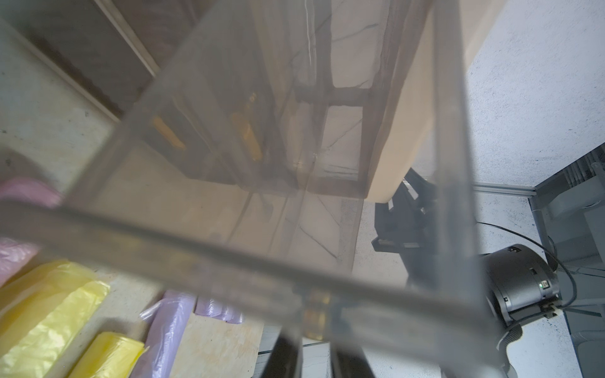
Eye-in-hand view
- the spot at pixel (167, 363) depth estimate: 23.2 centimeters
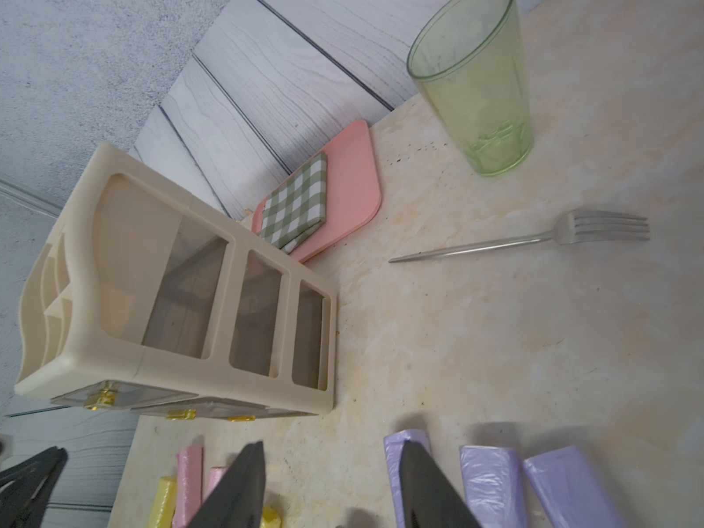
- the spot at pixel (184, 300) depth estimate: 22.1 centimeters
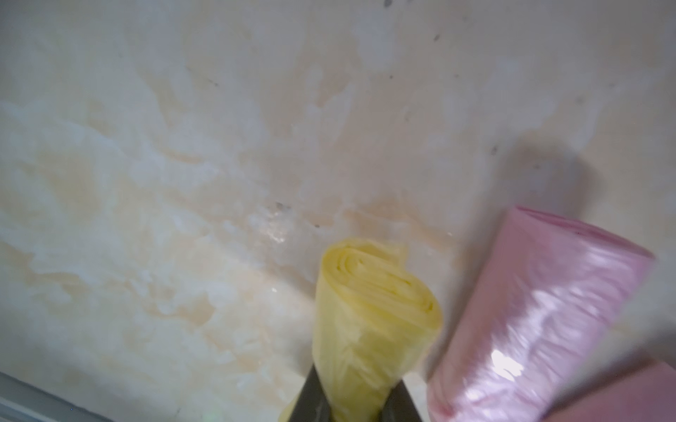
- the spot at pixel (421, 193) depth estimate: 9.1 centimeters
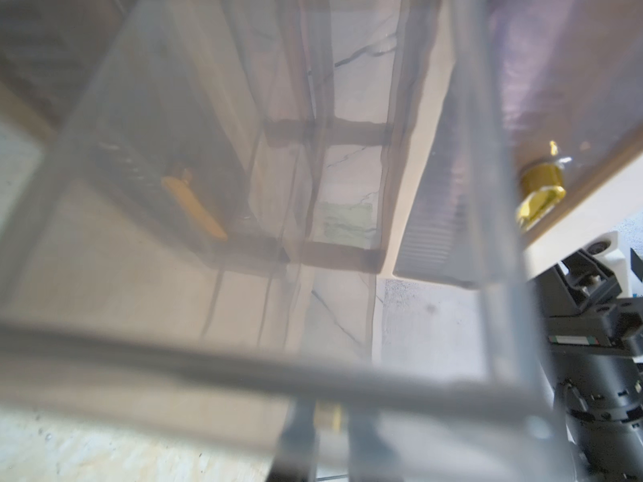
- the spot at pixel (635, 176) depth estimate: 9.7 centimeters
